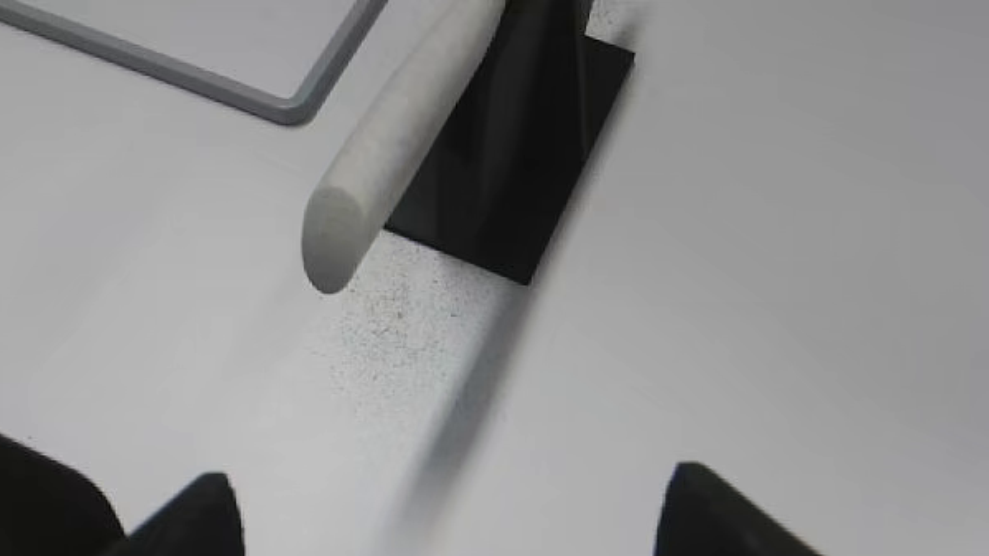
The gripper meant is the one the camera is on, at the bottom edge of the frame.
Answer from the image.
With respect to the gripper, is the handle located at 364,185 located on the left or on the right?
Left

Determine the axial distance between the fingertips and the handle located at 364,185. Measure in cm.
Approximately 11.8 centimeters

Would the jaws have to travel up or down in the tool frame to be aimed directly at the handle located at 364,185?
Up

